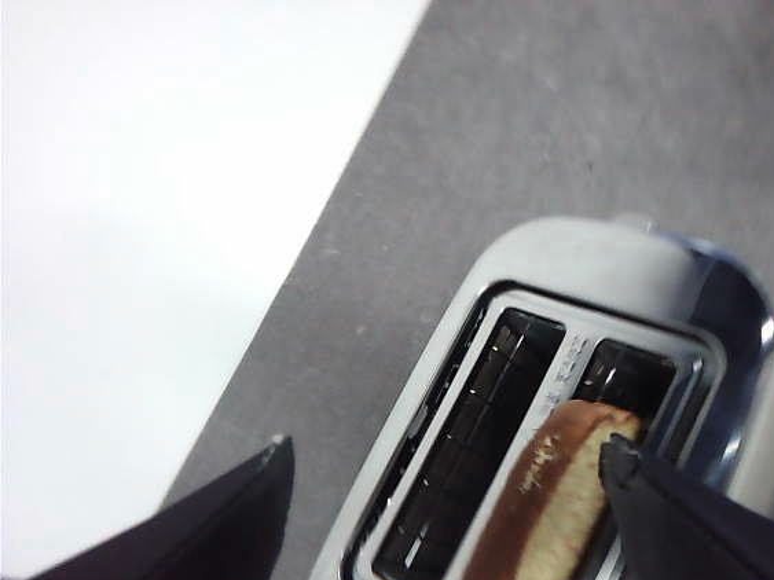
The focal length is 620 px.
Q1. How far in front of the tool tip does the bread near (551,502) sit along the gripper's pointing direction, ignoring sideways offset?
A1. Close to 90 mm.

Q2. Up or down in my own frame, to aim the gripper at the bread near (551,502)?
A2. Move the gripper down.

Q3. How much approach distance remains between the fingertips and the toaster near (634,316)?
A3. 148 mm in the pointing direction.

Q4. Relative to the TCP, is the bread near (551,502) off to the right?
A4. yes

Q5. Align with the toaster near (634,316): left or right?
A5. Right, that's it.

